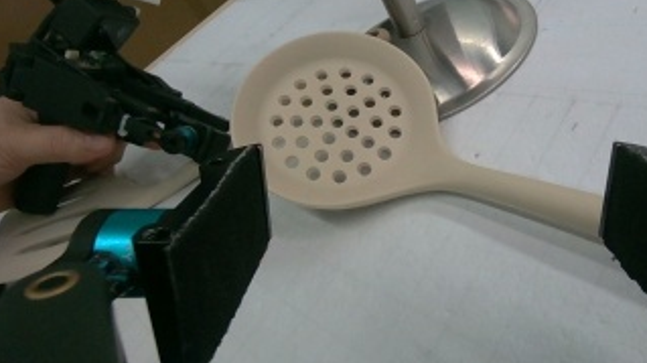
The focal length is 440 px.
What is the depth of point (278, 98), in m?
0.230
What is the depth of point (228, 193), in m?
0.083
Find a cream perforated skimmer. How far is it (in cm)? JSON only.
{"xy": [333, 106], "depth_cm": 23.5}
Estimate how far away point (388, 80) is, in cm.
23.5
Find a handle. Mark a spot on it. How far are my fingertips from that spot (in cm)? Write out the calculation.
Where the fingertips would meet: at (423, 185), depth ≈ 11.2 cm
Handle: at (564, 207), depth ≈ 15.4 cm
Ahead = object depth - fingertip depth = 15.4 - 11.2 = 4.2 cm
Right of the fingertips ≈ 5.3 cm
Down from the fingertips ≈ 1.1 cm
Distance = √(ahead² + right² + down²) = √(4.2² + 5.3² + 1.1²) = 6.9 cm
